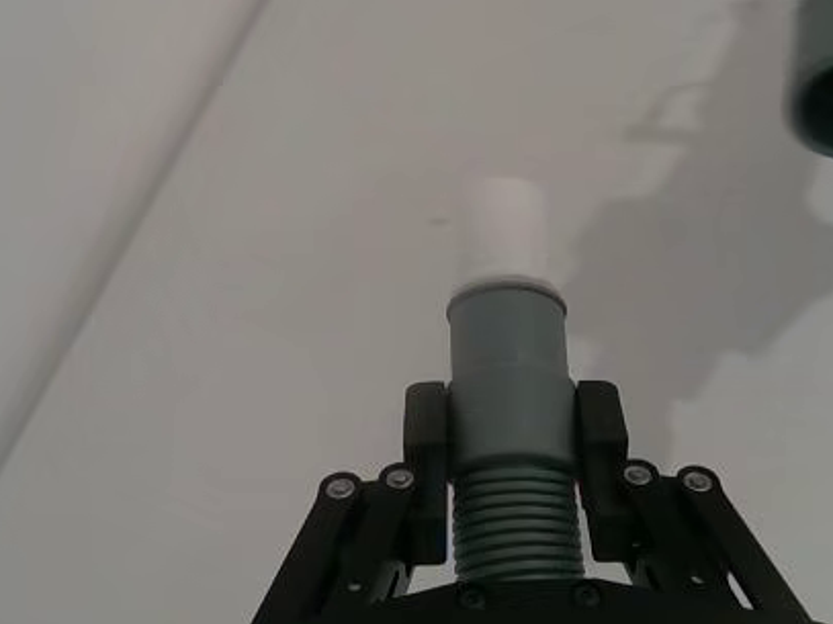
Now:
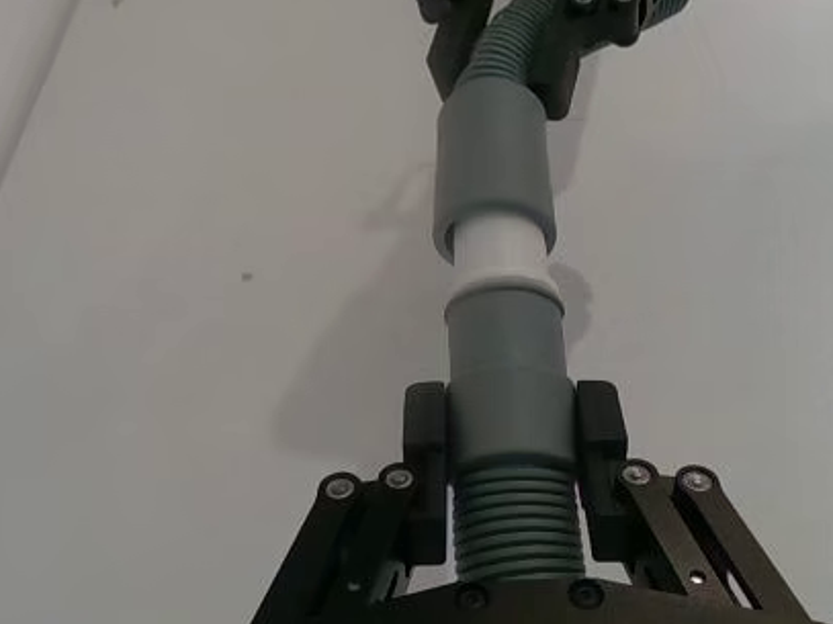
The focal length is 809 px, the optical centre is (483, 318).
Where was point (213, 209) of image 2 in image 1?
[417, 156]
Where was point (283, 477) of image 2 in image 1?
hidden
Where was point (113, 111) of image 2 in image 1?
[328, 51]
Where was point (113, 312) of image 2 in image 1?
[310, 240]
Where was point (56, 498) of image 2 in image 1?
[240, 408]
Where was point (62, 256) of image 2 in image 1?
[267, 181]
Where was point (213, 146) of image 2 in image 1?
[422, 95]
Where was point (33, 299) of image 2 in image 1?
[237, 218]
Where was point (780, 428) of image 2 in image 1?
out of view
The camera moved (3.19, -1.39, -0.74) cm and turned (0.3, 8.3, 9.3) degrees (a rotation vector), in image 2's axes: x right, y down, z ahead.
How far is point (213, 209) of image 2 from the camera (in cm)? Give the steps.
Match in image 1: (417, 156)
Lens distortion: small
With the camera's turn undone = (417, 156) rotated by (-0.3, -8.3, -9.3) degrees = (272, 179)
Parallax in x = 272 - 213 = 59 px
Pixels from centre = 272 - 483 = -211 px
Depth = (focal length · move right - pixels from centre · move ahead) / parallax = (809 · 3.19 - (-211) · (-0.74)) / 59 = (2580.71 - 156.14) / 59 = 2424.57 / 59 = 41.1 cm
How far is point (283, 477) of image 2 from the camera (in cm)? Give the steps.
Match in image 1: hidden, so can't triangulate
Depth ≈ 30.7 cm
